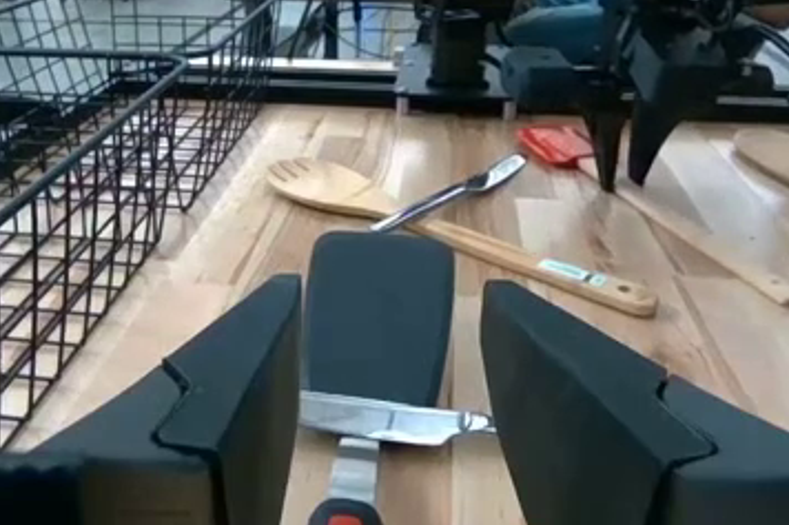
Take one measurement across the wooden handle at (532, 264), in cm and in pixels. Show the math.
Physical size ~ 14.7 cm
Edge pixels: (411, 224), (655, 306)
Size in pixels = sqrt((655 - 411)**2 + (306 - 224)**2) = 257 px
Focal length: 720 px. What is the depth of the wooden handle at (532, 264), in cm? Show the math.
Distance from the camera = focal length * physical size / size in pixels = 720 * 14.7 / 257 = 41.2 cm
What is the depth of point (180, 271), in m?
0.403
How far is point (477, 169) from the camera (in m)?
0.526
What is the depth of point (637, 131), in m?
0.473
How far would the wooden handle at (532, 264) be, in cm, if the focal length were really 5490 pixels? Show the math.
Distance from the camera = focal length * physical size / size in pixels = 5490 * 14.7 / 257 = 314.0 cm
